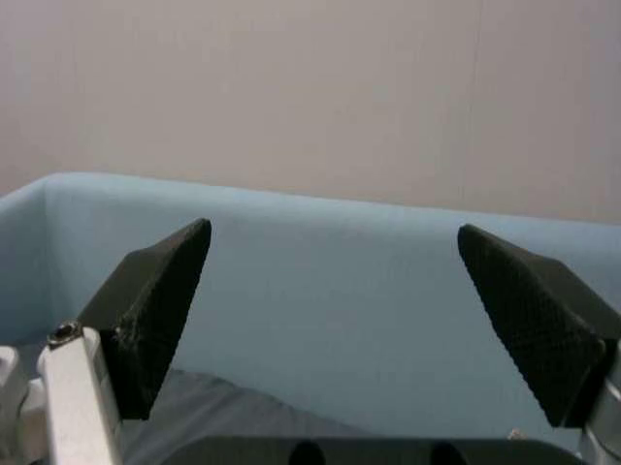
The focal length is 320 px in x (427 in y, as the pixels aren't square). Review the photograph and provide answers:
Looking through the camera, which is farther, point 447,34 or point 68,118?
point 68,118

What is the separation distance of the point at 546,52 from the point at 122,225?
0.602 meters

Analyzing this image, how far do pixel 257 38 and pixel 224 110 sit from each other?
10.3 cm

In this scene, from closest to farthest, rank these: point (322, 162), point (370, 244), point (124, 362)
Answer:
point (124, 362) < point (370, 244) < point (322, 162)

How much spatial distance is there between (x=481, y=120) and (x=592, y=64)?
0.123 meters

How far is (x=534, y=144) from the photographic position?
0.397 m

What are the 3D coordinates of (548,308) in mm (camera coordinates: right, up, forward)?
(63, -14, 81)

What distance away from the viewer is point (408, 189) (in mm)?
447

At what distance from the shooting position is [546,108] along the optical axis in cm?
38.9

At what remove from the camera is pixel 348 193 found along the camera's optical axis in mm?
474

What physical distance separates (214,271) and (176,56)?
12.31 inches

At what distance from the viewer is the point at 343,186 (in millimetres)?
476

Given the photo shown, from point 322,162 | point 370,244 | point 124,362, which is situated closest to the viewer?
point 124,362

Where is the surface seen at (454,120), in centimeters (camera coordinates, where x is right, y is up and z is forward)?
(19.9, 11.6, 42.2)

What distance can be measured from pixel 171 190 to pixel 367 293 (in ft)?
0.970

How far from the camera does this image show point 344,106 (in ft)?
1.526

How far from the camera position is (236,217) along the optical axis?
1.337 feet

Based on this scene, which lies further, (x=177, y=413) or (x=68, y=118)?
(x=68, y=118)

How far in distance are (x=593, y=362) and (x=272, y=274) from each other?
0.340m

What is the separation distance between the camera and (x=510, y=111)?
1.317ft

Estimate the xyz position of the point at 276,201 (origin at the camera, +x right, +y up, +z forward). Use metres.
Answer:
(-0.040, 0.032, 0.399)

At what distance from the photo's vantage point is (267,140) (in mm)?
508
